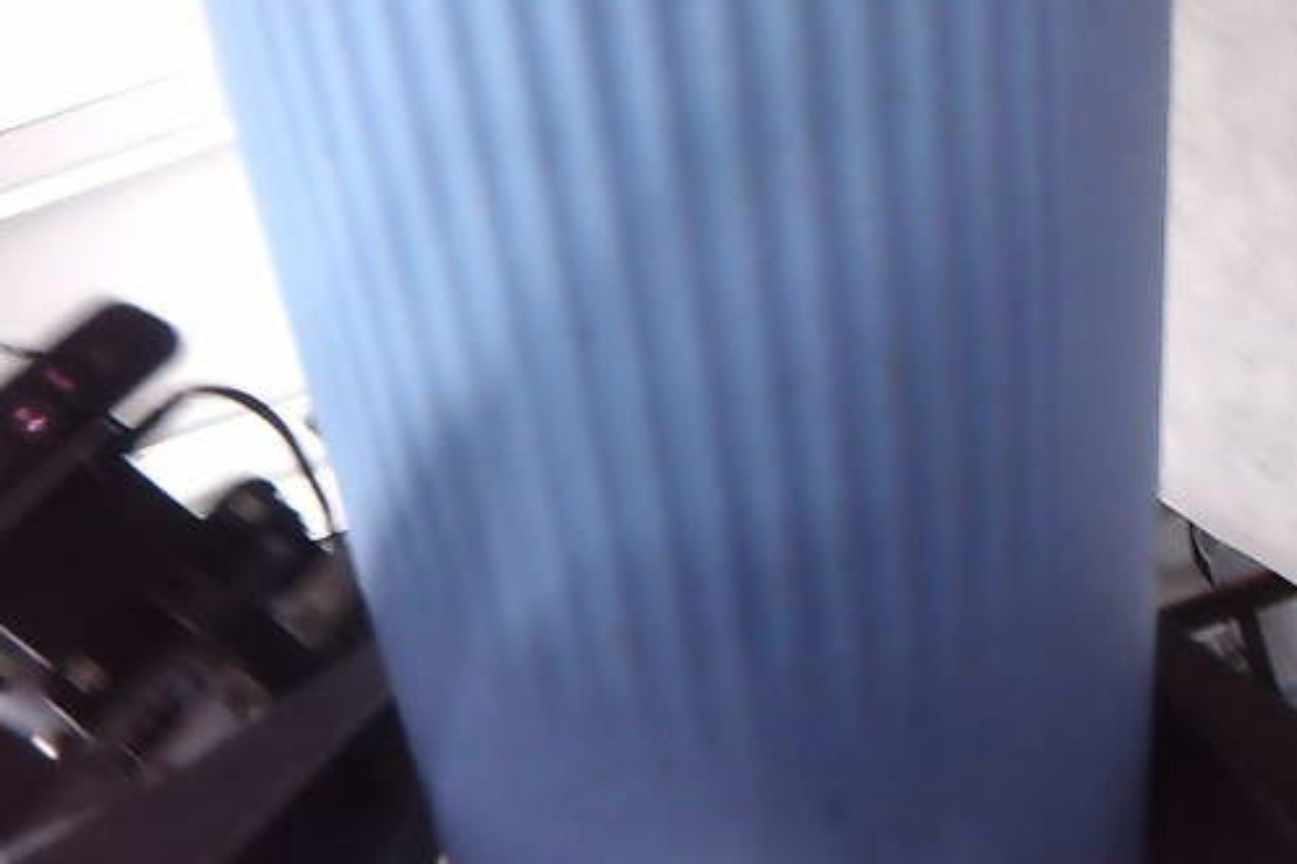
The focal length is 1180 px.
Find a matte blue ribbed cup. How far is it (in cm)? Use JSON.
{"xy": [695, 66], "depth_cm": 6.0}
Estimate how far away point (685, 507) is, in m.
0.069
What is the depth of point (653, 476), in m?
0.069
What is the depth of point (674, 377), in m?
0.066
